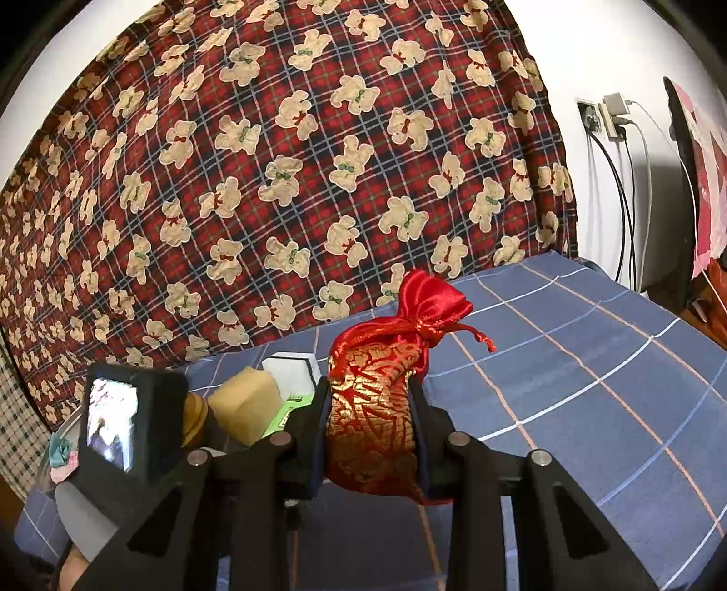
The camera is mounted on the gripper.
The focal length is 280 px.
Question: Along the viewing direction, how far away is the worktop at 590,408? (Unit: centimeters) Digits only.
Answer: 16.0

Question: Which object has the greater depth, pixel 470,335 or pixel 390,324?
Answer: pixel 470,335

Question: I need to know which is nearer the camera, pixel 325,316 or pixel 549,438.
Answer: pixel 549,438

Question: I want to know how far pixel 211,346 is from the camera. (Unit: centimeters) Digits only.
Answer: 45.5

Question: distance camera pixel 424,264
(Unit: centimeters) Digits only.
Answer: 43.9

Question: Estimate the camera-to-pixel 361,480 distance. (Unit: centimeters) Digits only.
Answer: 8.2

